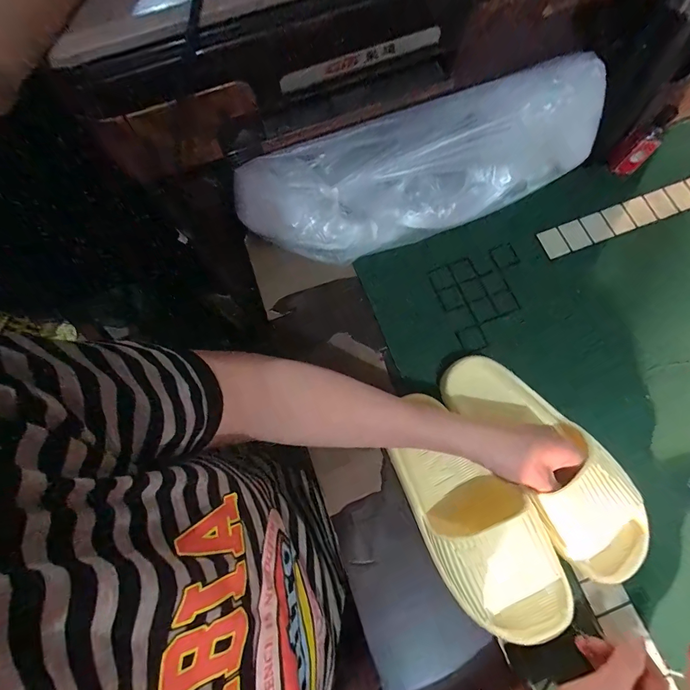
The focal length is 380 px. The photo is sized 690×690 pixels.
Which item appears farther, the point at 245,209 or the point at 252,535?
the point at 245,209

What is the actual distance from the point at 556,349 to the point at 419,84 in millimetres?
340

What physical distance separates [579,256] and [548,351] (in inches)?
5.34

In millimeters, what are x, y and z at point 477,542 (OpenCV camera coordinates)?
(118, 177, 339)

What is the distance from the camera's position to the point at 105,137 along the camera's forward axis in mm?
316

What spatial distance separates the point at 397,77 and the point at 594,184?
0.32 m

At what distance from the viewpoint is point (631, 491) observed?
0.37 metres

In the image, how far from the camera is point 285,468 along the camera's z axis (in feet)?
1.35

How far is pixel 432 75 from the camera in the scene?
388 mm

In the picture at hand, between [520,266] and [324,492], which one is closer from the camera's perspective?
[324,492]

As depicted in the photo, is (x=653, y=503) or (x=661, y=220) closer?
(x=653, y=503)

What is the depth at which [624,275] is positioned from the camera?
0.49m

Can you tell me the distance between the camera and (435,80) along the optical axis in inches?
15.54

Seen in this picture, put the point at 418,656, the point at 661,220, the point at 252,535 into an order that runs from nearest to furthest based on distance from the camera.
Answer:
the point at 252,535 < the point at 418,656 < the point at 661,220

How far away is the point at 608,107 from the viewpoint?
1.511 feet

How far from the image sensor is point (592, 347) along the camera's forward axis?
0.47 meters

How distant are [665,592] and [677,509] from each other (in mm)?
85

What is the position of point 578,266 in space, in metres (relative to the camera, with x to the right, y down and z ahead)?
(0.301, -0.101, 0.490)

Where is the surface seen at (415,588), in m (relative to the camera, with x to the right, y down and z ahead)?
(0.073, 0.252, 0.392)

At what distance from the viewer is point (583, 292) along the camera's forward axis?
47.9 centimetres

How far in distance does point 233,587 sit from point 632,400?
471mm

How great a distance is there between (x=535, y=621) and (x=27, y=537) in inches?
16.01

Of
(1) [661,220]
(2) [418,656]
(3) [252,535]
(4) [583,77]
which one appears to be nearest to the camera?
(3) [252,535]
